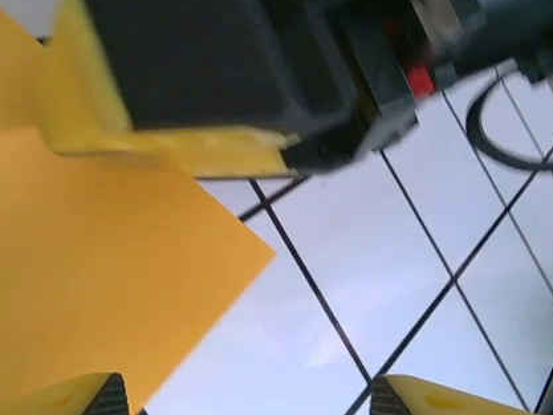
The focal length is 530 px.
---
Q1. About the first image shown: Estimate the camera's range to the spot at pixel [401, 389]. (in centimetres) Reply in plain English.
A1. Seen from the camera, the spot at pixel [401, 389] lies at a depth of 8.3 centimeters.

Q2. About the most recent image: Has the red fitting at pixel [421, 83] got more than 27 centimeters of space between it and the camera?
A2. no

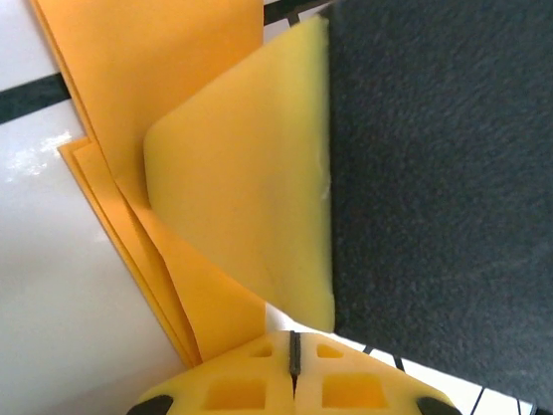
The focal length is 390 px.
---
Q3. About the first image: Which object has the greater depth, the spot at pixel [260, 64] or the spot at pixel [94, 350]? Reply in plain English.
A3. Depth comparison of the spot at pixel [260, 64] and the spot at pixel [94, 350]: the farther is the spot at pixel [94, 350].

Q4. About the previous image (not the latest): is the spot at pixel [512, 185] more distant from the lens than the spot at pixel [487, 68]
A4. yes

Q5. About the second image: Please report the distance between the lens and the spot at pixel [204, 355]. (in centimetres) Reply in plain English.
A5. The depth of the spot at pixel [204, 355] is 8.0 centimeters.

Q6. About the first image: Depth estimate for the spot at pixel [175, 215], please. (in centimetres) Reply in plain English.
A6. The distance between the camera and the spot at pixel [175, 215] comes out to 20.7 centimeters.

